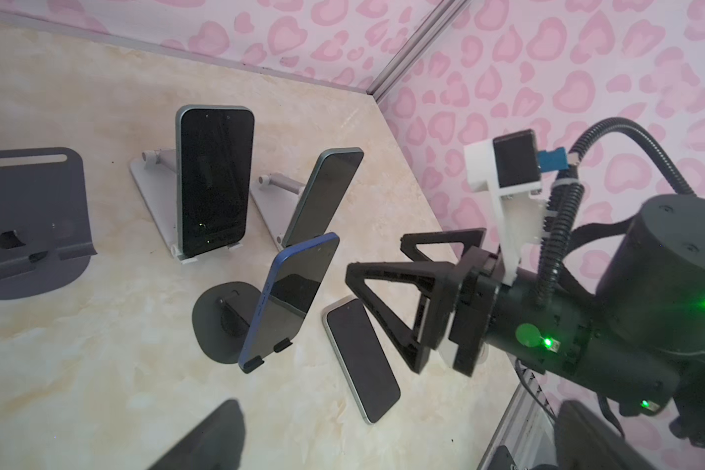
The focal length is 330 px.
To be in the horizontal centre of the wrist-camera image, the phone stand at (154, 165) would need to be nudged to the right.
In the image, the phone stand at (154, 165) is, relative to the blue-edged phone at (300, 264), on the left.
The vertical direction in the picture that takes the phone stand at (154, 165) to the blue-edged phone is down.
